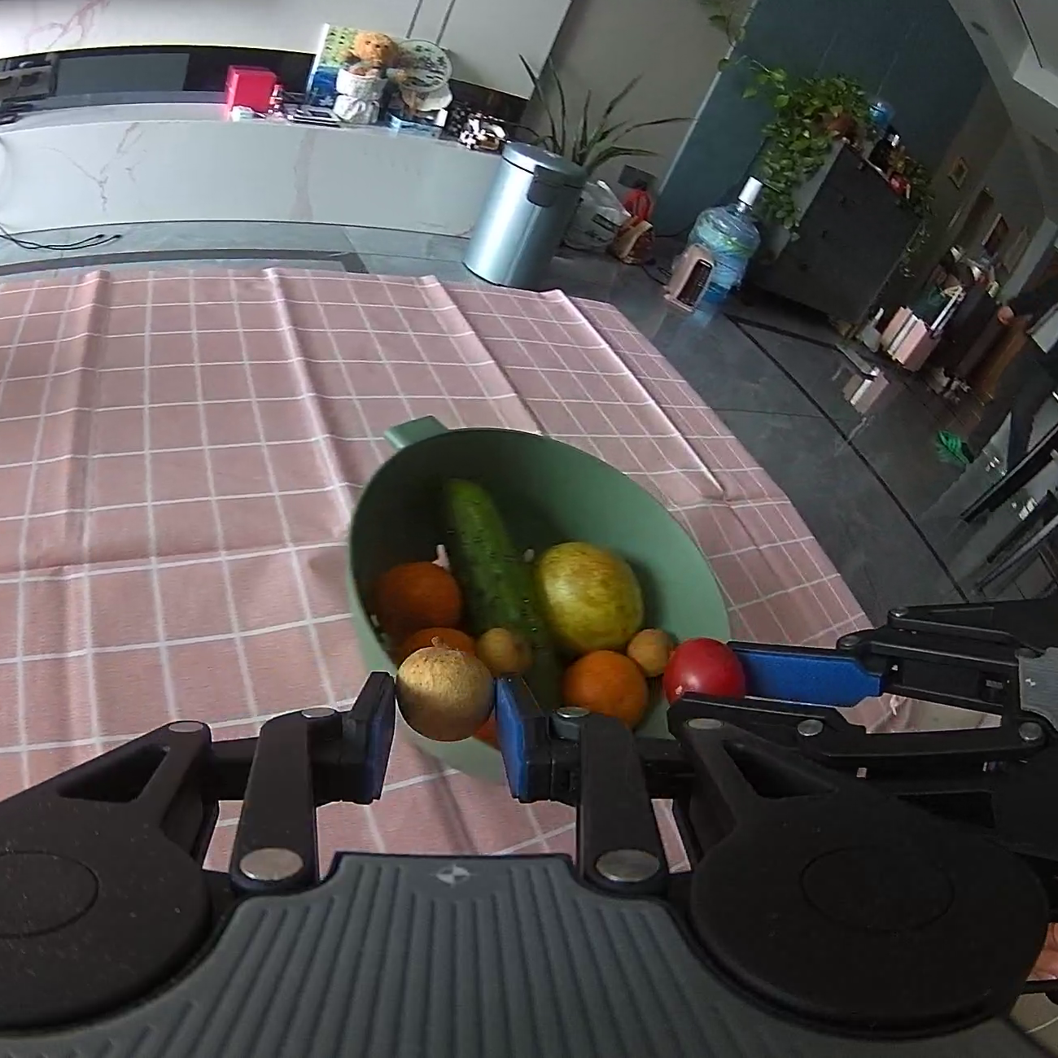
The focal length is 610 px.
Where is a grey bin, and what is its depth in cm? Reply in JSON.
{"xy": [531, 203], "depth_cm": 144.4}
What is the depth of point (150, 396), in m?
0.384
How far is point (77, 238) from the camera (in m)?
1.235
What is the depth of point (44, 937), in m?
0.040
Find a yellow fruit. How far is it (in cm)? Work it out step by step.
Location: (591, 596)
Endpoints: (582, 542), (597, 650)
Apparent span = sqrt((597 - 582)^2 + (650 - 542)^2) = 109 px
Actual span ≈ 5.8 cm
Distance = focal length * actual span / apparent span = 610 * 5.8 / 109 = 32.5 cm
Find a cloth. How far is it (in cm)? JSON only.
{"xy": [75, 501], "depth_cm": 30.9}
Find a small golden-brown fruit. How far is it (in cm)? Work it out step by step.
Location: (441, 688)
Endpoints: (444, 648), (444, 741)
Apparent span = 741 - 648 = 93 px
Actual span ≈ 2.4 cm
Distance = focal length * actual span / apparent span = 610 * 2.4 / 93 = 15.7 cm
